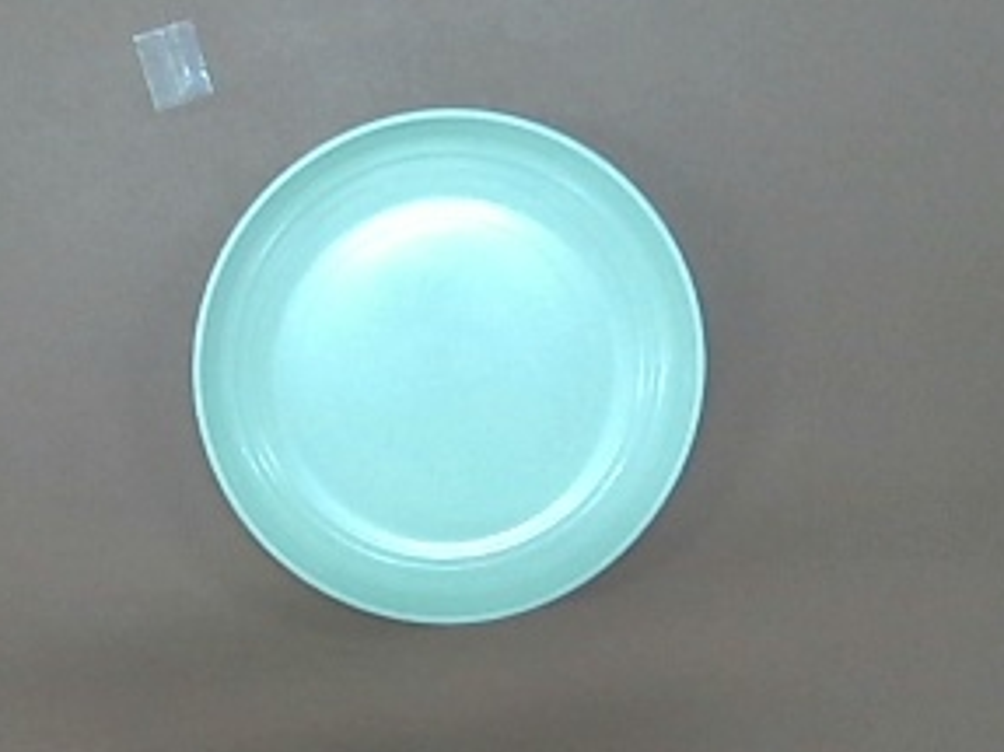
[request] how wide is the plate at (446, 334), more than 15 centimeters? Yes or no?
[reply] Yes.
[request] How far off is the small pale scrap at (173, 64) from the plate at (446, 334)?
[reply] 14.9 centimeters.
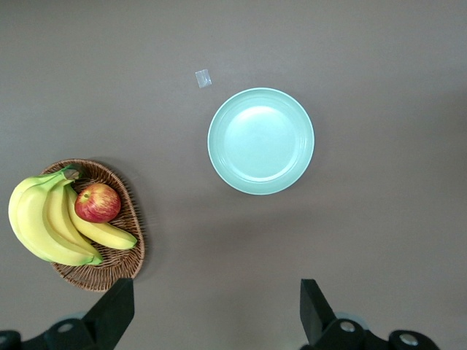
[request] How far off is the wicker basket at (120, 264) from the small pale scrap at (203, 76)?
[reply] 40.0 centimeters.
